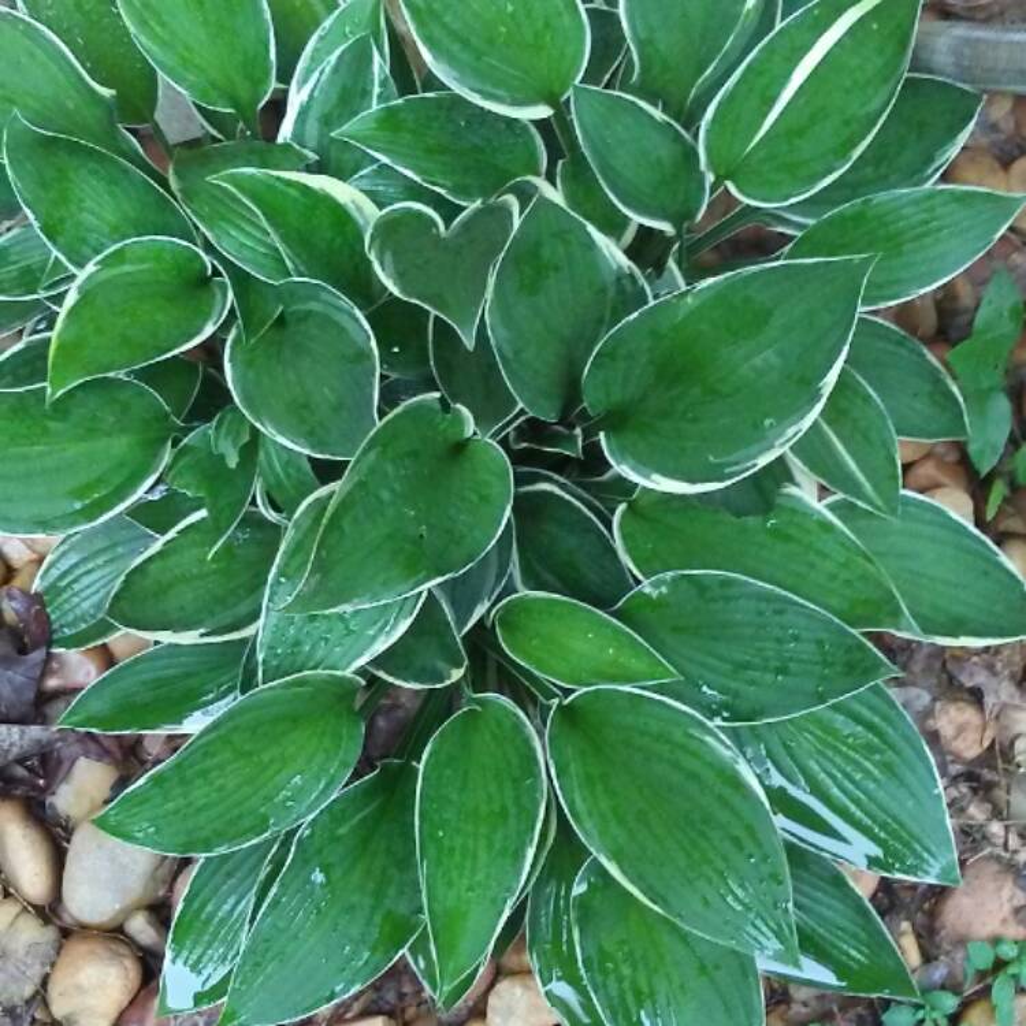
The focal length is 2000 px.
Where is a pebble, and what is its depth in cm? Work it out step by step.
Location: (110, 877)
Edge pixels: (64, 876), (170, 880)
Apparent size = sqrt((170 - 64)**2 + (880 - 876)**2) = 106 px
Real size ~ 4.7 cm
Distance from the camera = focal length * real size / apparent size = 2000 * 4.7 / 106 = 88.7 cm
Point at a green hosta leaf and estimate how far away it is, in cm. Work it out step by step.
Location: (475, 829)
Edge pixels: (445, 999), (494, 695)
Apparent size = sqrt((494 - 445)**2 + (999 - 695)**2) = 308 px
Real size ~ 11.8 cm
Distance from the camera = focal length * real size / apparent size = 2000 * 11.8 / 308 = 76.6 cm
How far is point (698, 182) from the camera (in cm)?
80.1
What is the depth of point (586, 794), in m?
0.765
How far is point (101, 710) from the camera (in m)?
0.828
